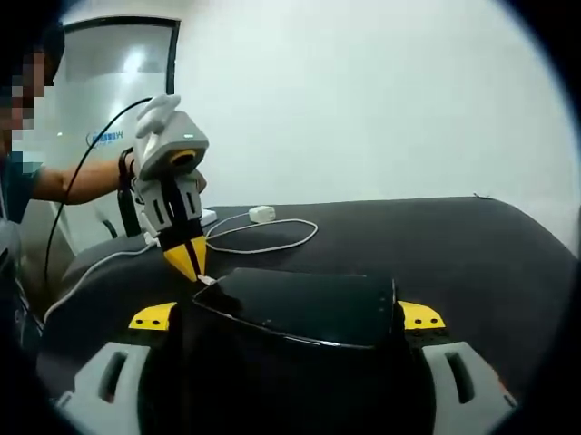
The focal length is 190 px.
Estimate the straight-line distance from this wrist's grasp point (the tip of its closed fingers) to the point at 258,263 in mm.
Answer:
106

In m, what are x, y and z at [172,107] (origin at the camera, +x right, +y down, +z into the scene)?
(-0.115, -0.108, 0.140)

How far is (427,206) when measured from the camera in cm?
32.0

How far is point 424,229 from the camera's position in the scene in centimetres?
22.0

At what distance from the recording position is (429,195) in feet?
1.22

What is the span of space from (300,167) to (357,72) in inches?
13.03

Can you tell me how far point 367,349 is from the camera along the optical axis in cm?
6.5

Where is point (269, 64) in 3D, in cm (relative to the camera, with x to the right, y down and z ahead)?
(-7.0, -52.1, 49.9)

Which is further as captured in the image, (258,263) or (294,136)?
(294,136)

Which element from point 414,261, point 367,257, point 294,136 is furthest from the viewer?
point 294,136

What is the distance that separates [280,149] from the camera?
578 mm

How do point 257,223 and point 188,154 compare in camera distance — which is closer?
point 188,154

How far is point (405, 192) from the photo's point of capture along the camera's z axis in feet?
1.34

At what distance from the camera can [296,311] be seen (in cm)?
9.9

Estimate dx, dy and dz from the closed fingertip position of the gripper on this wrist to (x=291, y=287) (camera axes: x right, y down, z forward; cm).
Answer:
(-1.0, -0.7, -0.4)

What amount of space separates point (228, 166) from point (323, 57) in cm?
54.4

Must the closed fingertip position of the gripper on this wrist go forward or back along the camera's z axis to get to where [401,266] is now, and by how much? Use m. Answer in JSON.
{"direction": "forward", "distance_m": 0.027}

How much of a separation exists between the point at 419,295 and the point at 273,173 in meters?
0.57

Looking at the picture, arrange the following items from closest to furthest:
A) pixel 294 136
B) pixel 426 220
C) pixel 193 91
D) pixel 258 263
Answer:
1. pixel 258 263
2. pixel 426 220
3. pixel 294 136
4. pixel 193 91

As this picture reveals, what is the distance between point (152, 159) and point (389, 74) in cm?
51.7

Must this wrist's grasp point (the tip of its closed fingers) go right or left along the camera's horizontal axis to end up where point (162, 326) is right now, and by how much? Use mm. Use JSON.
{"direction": "left", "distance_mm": 68}

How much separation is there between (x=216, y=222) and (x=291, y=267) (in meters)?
0.38

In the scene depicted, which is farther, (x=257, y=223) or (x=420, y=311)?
(x=257, y=223)

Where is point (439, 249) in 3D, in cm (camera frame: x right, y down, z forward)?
(16.4, 3.6, 16.0)

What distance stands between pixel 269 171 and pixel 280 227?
0.32m

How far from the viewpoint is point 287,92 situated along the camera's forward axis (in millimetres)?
502

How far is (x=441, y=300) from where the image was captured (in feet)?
0.31
